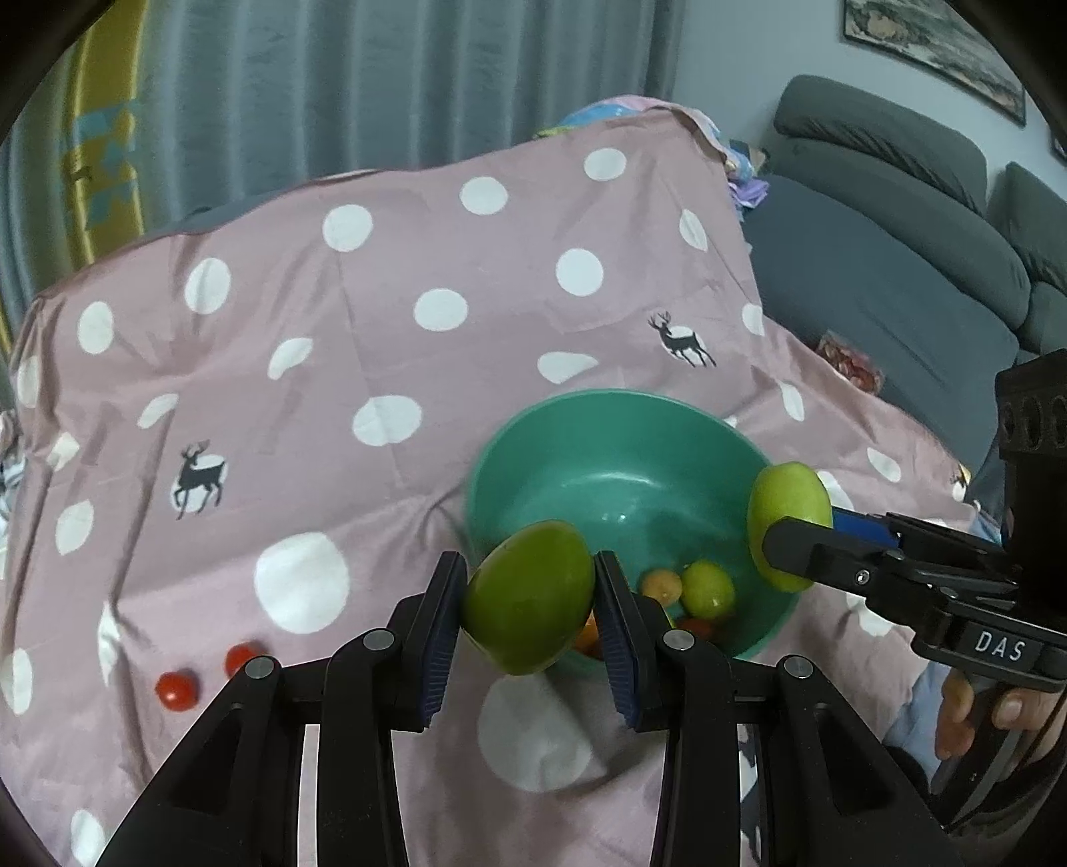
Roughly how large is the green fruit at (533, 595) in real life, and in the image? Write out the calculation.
Actual size ≈ 3.2 cm
Edges: (492, 551), (575, 639)
Size in pixels = √((575 - 492)² + (639 - 551)²) = 121 px
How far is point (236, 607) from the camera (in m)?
0.209
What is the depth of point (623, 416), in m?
0.300
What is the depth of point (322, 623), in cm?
22.6
